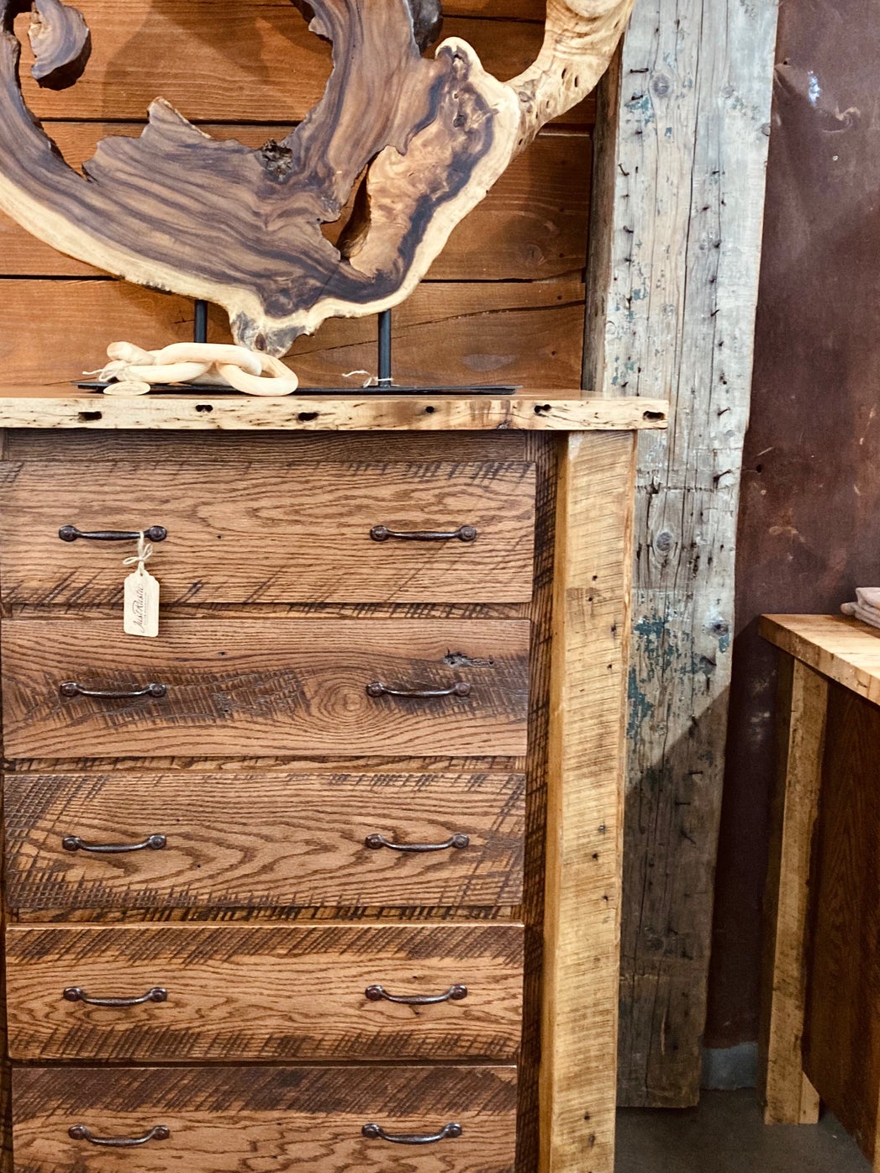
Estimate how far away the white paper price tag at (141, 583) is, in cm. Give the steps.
Edge pixels: (141, 530), (141, 635)
Actual size ≈ 12.0 cm
Size in pixels = 635 - 530 = 105 px
Focal length ≈ 1150 px
Distance = focal length × actual size / size in pixels = 1150 × 12.0 / 105 = 131.4 cm
